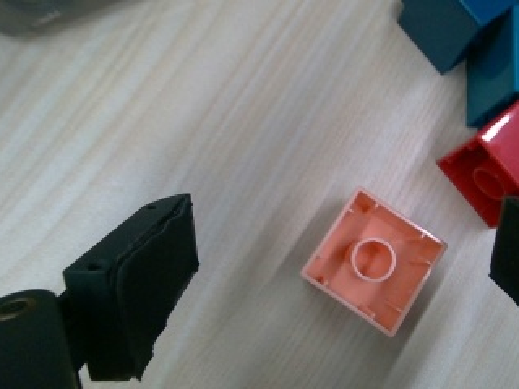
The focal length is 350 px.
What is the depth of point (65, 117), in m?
0.13
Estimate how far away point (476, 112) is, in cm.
12.8
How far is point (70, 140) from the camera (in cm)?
13.2
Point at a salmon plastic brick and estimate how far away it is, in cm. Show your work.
Pixel: (372, 263)
Opposite edges: (329, 231), (418, 291)
Apparent size = √((418 - 329)² + (291 - 231)²) = 107 px
Physical size ≈ 3.4 cm
Distance = focal length × physical size / apparent size = 350 × 3.4 / 107 = 11.1 cm
